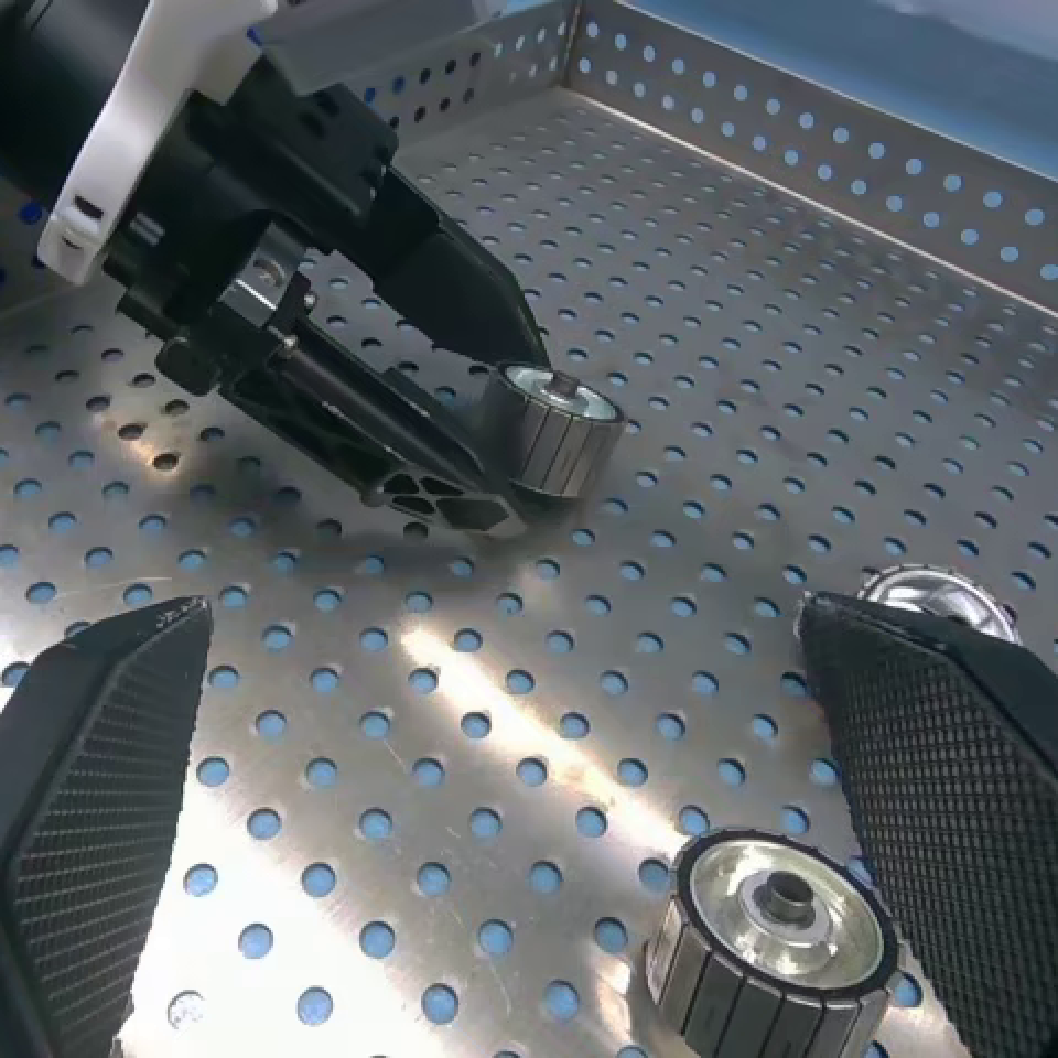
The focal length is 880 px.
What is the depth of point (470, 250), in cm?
21.7
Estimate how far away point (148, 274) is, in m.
0.178
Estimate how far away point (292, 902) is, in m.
0.166
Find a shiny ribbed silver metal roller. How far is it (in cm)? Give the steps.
Location: (554, 428)
Edges: (483, 397), (605, 463)
Size in pixels = sqrt((605 - 483)^2 + (463 - 397)^2) = 139 px
Actual size ≈ 3.7 cm
Depth = focal length * actual size / size in pixels = 880 * 3.7 / 139 = 23.4 cm
